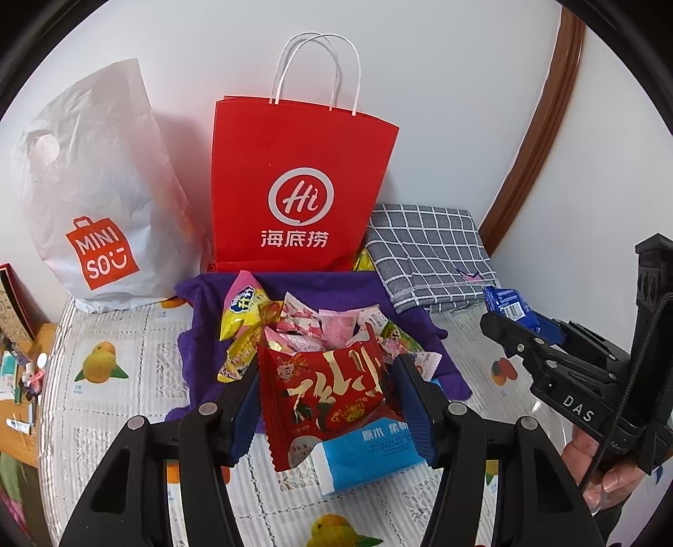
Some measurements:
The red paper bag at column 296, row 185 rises 0.265 m from the tabletop.
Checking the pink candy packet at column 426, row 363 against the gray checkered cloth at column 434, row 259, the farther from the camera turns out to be the gray checkered cloth.
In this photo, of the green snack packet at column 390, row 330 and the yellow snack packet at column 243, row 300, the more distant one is the green snack packet.
